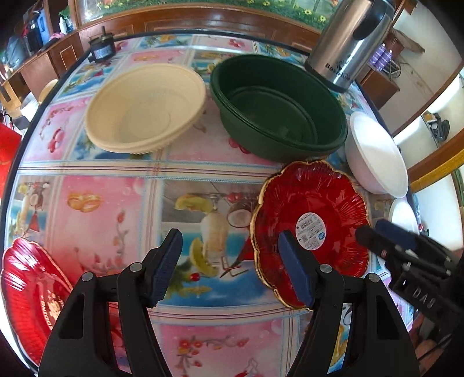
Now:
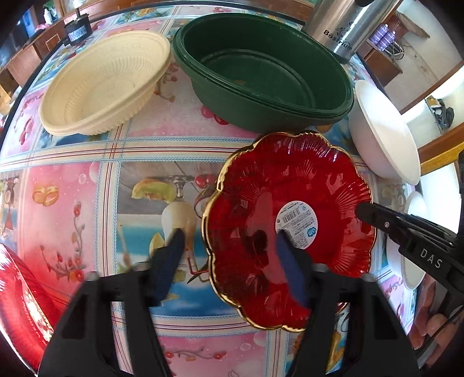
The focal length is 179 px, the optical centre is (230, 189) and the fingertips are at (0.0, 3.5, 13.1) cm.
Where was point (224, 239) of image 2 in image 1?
[263, 241]
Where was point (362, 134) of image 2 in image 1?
[354, 157]
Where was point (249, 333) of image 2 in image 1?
[268, 321]
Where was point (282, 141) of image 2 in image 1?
[300, 169]
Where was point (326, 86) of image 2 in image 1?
[326, 121]
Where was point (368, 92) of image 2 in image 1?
[360, 122]
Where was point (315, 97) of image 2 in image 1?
[317, 130]
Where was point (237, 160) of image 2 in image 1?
[271, 184]
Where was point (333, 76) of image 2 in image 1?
[332, 113]
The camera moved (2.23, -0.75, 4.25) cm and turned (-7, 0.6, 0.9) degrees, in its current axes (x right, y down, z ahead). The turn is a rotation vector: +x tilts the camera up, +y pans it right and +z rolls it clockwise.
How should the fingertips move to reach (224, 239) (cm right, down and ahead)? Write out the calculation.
Same point in image 1: (263, 241)
Lens distortion: too large to triangulate
Depth ≈ 11.6 cm
Right of the camera = (x − centre x) × depth ÷ focal length = (224 − 230) × 11.6 ÷ 179 = -0.4 cm
Down from the camera = (y − centre y) × depth ÷ focal length = (239 − 189) × 11.6 ÷ 179 = 3.2 cm
Offset = (right, down, depth) − fingertips = (-0.4, 3.2, 11.6) − (0.0, 3.5, 13.1) = (-0.4, -0.3, -1.5) cm
If I closed now, would that point be between the fingertips? yes
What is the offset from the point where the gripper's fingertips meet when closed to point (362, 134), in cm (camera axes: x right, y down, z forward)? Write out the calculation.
Same point in image 1: (354, 157)
Lens distortion: too large to triangulate
Depth ≈ 14.8 cm
Right of the camera ≈ 14.3 cm
Down from the camera ≈ -6.0 cm
Offset = (right, down, depth) − fingertips = (14.3, -6.0, 14.8) − (0.0, 3.5, 13.1) = (14.3, -9.5, 1.7) cm
If I closed now, would that point be between the fingertips? no
